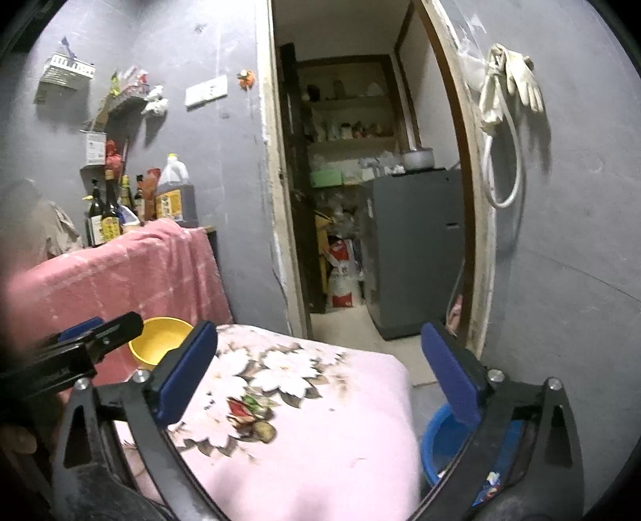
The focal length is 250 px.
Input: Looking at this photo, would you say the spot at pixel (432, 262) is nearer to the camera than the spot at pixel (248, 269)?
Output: no
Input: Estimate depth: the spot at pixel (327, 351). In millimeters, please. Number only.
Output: 426
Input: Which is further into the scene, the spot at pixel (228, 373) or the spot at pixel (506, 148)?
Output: spot at pixel (506, 148)
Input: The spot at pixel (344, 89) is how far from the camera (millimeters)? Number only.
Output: 1773
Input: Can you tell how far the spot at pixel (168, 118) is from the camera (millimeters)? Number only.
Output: 714
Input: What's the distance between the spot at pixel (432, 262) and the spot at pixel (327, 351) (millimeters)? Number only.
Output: 898
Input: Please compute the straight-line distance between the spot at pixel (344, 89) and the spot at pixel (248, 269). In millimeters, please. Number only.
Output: 1821
